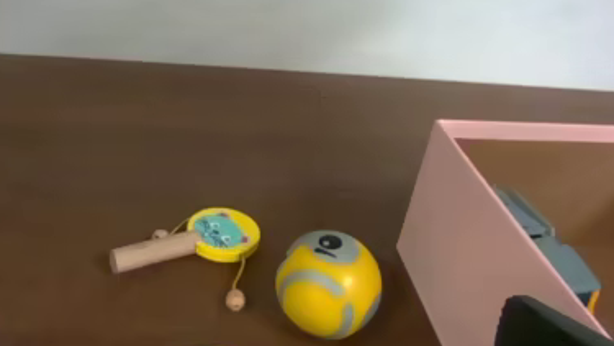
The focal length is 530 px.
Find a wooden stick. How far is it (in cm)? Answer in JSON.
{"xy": [136, 254], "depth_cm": 32.5}
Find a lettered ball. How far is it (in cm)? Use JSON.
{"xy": [329, 277], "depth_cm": 27.3}
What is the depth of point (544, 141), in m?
0.330
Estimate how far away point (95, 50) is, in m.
0.600
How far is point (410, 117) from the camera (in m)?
0.549
